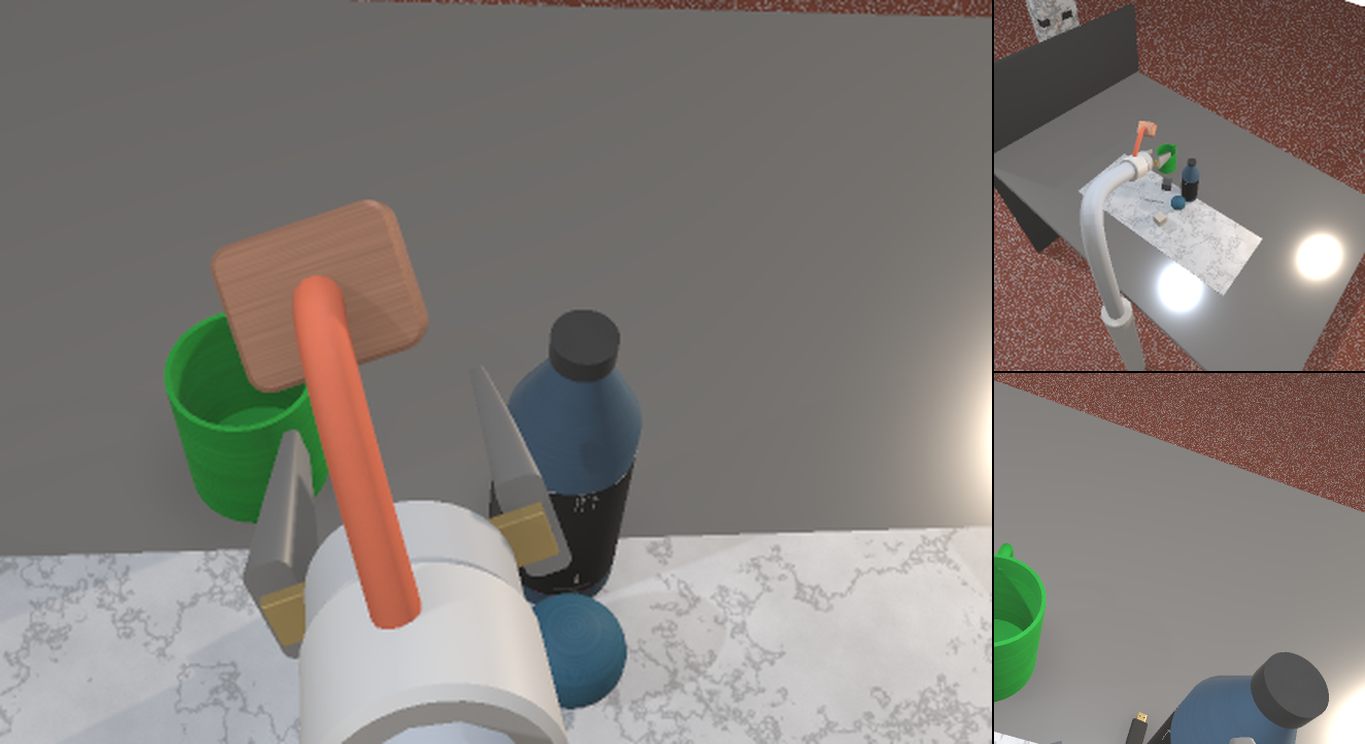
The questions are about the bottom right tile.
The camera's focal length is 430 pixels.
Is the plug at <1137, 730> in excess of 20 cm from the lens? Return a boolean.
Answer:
True
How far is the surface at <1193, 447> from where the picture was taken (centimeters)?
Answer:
Approximately 218.1 cm
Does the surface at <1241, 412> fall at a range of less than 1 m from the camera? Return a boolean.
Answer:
False
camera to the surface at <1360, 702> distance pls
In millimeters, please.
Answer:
Approximately 455 mm
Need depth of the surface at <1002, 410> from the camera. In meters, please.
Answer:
Approximately 0.577 m
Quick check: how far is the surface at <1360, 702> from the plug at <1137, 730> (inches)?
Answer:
Approximately 9.3 in
